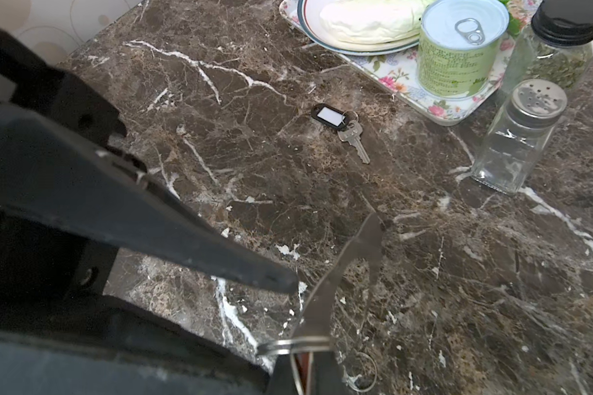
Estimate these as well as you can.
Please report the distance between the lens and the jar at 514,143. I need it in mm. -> 240
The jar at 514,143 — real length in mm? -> 88
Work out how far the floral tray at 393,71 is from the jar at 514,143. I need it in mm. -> 171
